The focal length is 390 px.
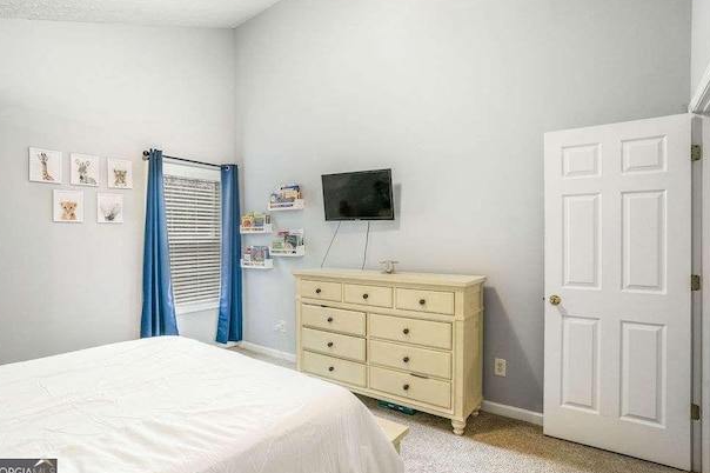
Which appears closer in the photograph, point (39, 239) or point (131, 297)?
point (39, 239)

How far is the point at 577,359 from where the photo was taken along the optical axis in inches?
98.3

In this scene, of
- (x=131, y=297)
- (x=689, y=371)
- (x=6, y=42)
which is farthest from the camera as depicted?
(x=131, y=297)

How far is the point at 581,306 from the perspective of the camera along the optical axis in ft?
8.14

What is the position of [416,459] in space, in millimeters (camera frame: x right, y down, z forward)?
(368, 1325, 2351)

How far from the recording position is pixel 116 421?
1362mm

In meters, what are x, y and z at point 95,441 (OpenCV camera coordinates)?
(-0.80, 0.63, 1.23)

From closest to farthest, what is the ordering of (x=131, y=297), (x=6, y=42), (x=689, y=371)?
(x=689, y=371) < (x=6, y=42) < (x=131, y=297)

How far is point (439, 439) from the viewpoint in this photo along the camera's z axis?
2.58 metres

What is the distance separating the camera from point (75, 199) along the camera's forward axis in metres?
3.38

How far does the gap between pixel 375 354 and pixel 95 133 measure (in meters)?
3.10

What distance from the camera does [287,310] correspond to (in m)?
4.22

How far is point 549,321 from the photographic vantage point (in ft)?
8.51

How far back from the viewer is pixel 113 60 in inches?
143

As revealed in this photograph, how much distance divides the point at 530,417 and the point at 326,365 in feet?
5.15

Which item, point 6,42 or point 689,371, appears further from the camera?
point 6,42

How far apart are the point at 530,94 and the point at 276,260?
291cm

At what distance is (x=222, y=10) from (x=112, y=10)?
3.61ft

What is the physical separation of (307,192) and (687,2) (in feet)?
10.3

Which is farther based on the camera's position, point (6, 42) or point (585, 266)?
point (6, 42)

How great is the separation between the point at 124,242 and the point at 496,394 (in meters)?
3.51

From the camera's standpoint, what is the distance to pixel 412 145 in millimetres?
3301

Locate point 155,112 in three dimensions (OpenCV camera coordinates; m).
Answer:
(-2.00, -1.24, 3.95)
